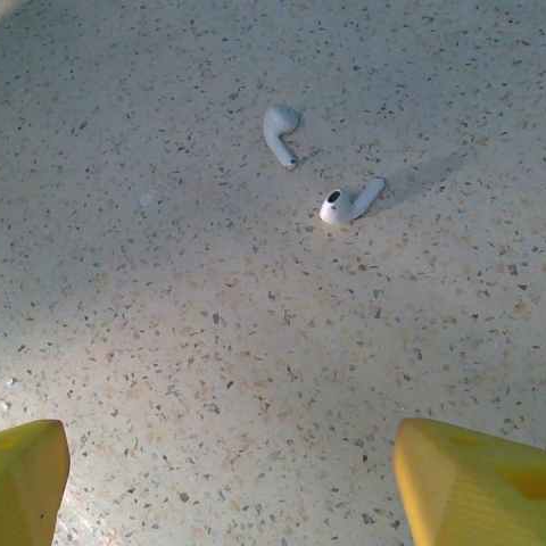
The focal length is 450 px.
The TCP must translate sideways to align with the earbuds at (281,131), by 2.6 centimetres to the right.
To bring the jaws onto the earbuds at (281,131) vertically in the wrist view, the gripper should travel 4.1 centimetres up.
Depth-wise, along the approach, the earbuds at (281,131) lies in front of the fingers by 15.5 centimetres.
